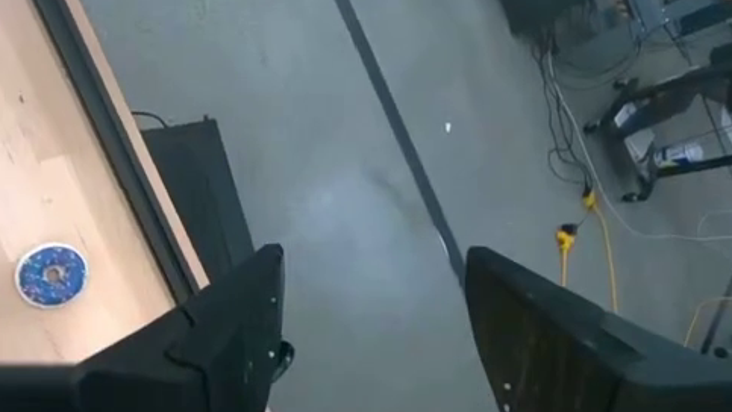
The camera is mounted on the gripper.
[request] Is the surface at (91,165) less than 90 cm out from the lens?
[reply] yes
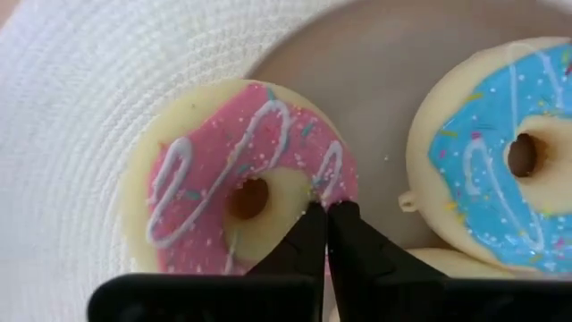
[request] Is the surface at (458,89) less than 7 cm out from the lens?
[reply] no
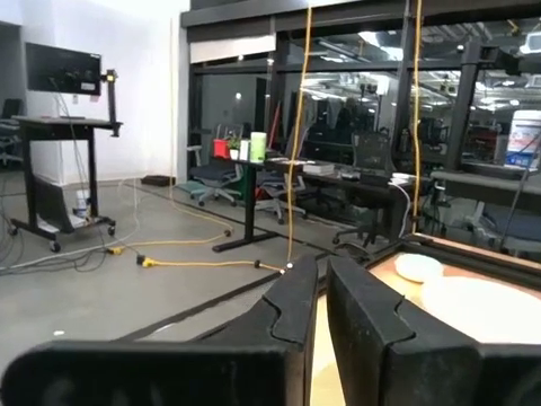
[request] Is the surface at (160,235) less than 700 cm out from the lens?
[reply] yes
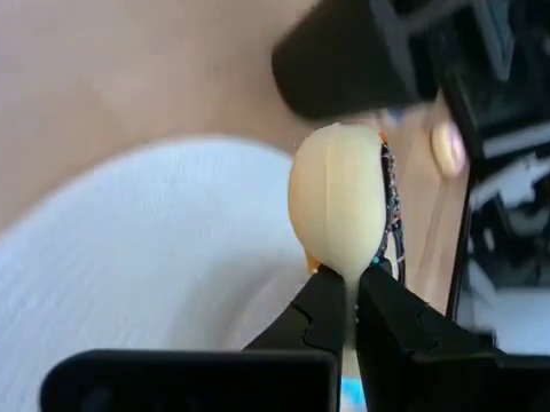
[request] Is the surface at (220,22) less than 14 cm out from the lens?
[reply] no
